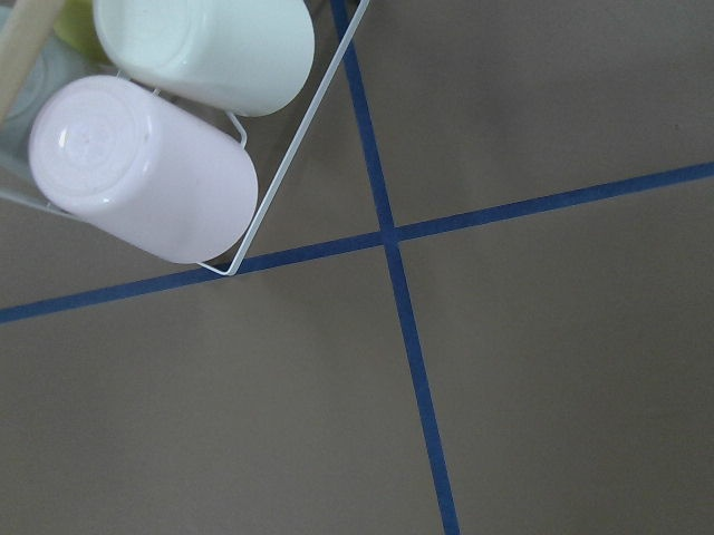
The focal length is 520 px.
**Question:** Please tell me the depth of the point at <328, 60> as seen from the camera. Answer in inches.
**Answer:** 14.2 in.

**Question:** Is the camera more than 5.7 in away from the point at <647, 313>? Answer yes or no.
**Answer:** Yes.

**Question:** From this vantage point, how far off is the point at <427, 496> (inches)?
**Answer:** 13.5 in.

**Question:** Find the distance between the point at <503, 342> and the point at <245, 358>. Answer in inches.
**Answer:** 6.8 in.

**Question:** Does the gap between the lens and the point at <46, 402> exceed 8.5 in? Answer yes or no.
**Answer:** Yes.

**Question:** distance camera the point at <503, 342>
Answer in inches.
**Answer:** 13.6 in.

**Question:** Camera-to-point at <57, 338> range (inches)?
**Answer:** 14.2 in.

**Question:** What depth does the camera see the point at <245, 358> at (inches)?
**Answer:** 13.9 in.

